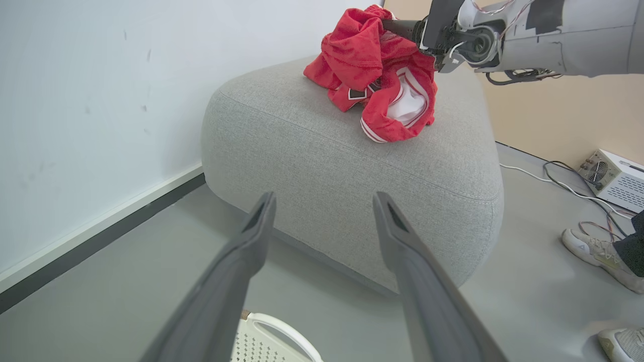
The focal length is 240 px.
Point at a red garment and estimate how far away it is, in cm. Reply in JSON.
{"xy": [368, 56], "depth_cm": 31.9}
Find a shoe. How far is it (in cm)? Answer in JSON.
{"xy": [586, 248], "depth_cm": 71.1}
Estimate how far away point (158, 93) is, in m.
0.448
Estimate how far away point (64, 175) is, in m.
0.362
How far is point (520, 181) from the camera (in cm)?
104.3
